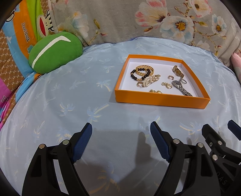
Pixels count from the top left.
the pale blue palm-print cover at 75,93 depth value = 8.8 inches
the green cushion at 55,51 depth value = 14.4 inches
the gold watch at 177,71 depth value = 9.5 inches
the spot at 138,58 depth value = 12.1 inches
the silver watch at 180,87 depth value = 7.8 inches
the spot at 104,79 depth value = 10.0 inches
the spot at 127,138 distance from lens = 5.2 inches
